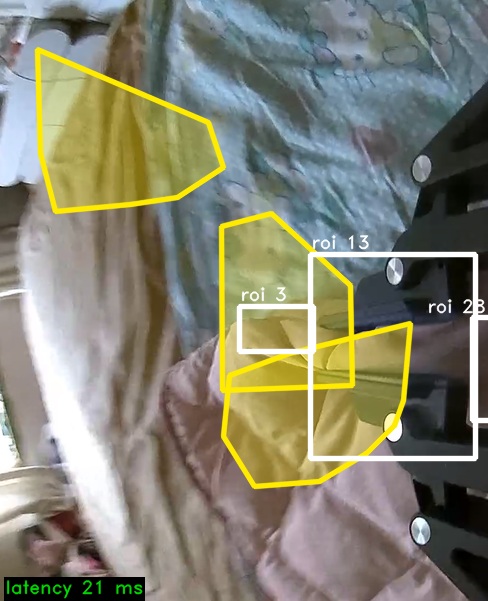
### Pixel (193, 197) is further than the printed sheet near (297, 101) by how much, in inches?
3.5 inches

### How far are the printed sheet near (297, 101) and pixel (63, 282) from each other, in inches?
25.8 inches

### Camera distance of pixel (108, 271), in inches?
18.7 inches

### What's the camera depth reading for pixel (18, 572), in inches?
58.1 inches

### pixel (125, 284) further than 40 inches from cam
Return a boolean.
false

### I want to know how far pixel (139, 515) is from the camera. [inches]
23.7 inches

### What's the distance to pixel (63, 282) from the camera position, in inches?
27.0 inches

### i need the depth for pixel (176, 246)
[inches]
12.9 inches

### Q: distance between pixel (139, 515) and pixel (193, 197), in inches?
26.1 inches

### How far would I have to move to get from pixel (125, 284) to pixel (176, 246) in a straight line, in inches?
5.4 inches

